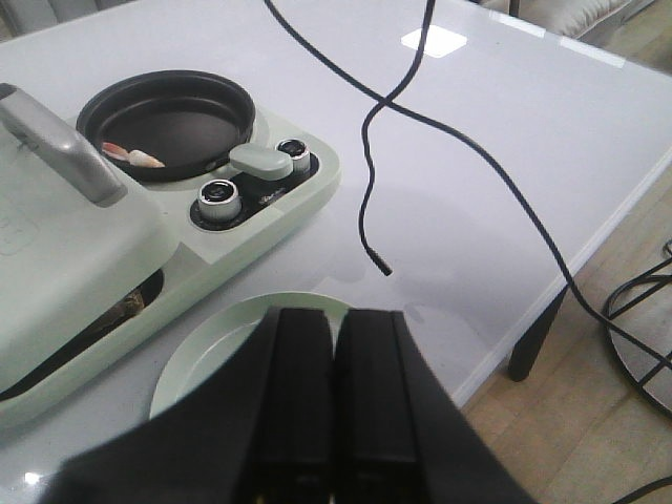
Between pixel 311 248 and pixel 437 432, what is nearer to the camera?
pixel 437 432

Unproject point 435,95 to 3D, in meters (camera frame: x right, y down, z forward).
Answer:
(0.131, -0.178, 0.688)

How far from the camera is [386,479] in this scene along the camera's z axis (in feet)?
0.23

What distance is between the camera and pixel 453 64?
0.75 metres

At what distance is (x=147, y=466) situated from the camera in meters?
0.06

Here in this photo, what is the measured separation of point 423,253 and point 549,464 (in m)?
0.93

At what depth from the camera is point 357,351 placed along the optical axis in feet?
0.32

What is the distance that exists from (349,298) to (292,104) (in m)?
0.32

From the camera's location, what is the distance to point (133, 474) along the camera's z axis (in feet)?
0.20

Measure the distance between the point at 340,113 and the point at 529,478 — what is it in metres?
0.95

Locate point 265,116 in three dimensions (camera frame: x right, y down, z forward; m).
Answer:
(-0.075, -0.118, 0.538)

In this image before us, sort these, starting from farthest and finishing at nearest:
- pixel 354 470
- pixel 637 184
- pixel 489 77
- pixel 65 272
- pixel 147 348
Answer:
pixel 489 77 → pixel 637 184 → pixel 147 348 → pixel 65 272 → pixel 354 470

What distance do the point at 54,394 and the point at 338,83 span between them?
1.679 feet

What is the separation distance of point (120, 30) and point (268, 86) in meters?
0.28

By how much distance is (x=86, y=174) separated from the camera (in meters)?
0.34

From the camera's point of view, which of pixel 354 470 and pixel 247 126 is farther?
pixel 247 126

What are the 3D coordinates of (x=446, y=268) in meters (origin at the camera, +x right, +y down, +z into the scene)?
(0.102, 0.037, 0.478)

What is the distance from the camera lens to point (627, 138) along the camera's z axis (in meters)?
0.63

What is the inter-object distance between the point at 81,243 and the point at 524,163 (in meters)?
0.46

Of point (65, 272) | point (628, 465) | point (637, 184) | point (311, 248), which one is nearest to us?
point (65, 272)

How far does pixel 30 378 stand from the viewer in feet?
1.08

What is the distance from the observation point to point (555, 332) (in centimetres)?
140.4

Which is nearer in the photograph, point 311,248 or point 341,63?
point 311,248
